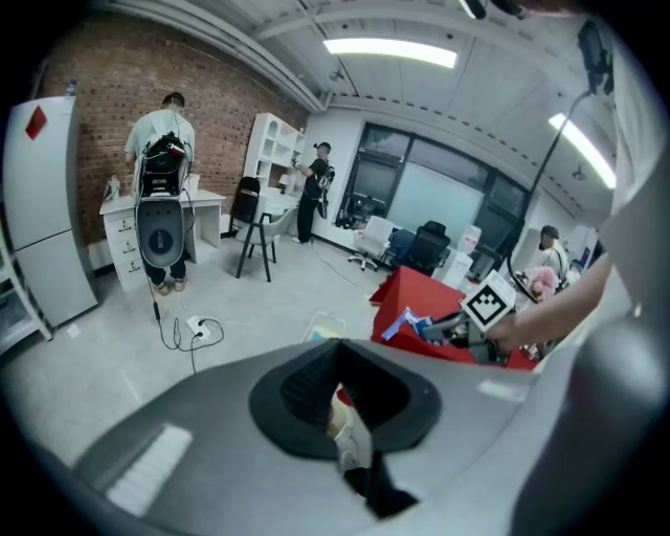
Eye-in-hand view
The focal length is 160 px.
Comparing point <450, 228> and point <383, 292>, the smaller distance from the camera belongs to point <383, 292>.
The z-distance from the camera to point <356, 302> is 1.79 m.
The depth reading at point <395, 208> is 2.92 m.
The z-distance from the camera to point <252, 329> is 1.07 m.
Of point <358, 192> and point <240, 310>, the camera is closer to point <240, 310>.
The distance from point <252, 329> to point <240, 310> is 0.23 m.
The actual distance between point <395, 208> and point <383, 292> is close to 2.44 m.
